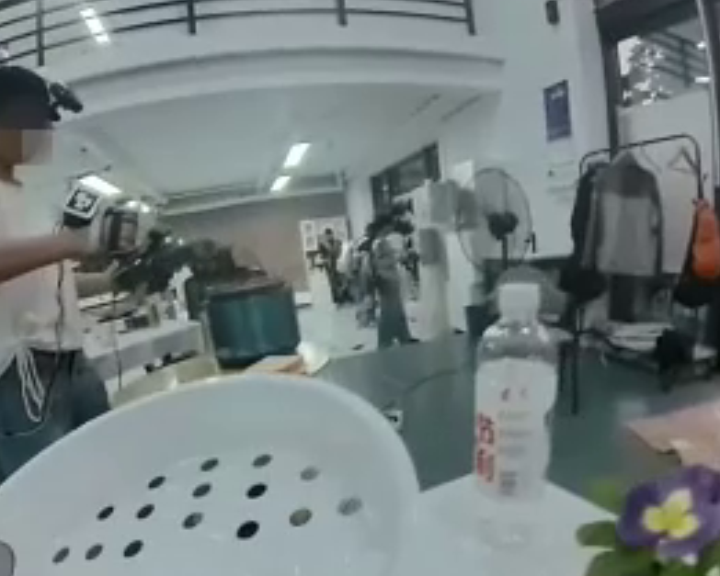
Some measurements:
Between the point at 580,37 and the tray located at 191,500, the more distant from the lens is the point at 580,37.
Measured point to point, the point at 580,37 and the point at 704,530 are twelve feet apart.
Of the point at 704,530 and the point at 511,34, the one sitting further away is the point at 511,34.
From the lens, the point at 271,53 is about eleven feet away.
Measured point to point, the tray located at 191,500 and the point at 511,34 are fourteen feet apart.
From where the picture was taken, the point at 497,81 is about twelve feet away.
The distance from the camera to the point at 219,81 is ten feet.
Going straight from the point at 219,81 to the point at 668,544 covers twelve feet.
